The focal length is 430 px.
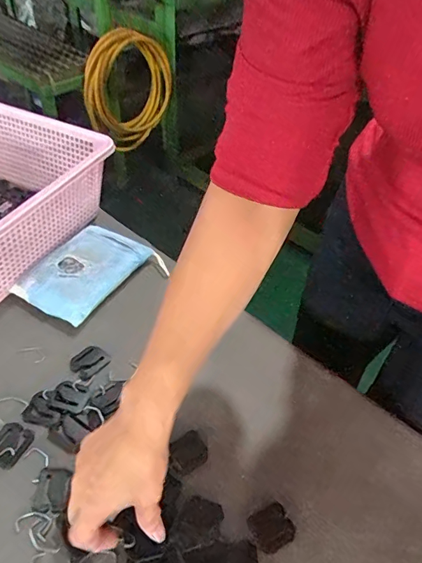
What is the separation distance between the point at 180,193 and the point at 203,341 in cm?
172.1

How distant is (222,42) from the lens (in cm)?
196.6

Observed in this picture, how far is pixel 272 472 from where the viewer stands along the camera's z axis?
435 millimetres

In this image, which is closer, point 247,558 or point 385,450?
point 247,558

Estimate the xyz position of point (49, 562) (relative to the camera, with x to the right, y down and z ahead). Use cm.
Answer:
(-13.7, 23.8, 36.6)

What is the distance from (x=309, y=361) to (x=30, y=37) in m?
2.59

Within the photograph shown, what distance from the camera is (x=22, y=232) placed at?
536 millimetres

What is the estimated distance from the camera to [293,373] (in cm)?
50.7

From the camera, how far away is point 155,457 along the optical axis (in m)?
0.34

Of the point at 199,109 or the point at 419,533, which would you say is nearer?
the point at 419,533

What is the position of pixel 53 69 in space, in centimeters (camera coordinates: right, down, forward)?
(-52.8, -70.7, 144.4)

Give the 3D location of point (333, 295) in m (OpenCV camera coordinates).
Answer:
(0.167, 0.019, 0.586)

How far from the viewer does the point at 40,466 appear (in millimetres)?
419

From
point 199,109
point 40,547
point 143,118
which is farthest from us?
point 199,109

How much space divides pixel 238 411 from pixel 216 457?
57 millimetres

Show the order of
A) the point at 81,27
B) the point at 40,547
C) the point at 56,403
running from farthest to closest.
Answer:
the point at 81,27
the point at 56,403
the point at 40,547

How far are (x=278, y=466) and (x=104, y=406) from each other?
0.633ft

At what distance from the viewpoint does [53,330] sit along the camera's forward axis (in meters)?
0.53

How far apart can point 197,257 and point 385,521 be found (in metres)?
0.31

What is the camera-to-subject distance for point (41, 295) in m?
0.55

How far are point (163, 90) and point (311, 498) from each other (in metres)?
1.65

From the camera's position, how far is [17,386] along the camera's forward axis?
19.01 inches

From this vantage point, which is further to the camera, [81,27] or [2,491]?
[81,27]
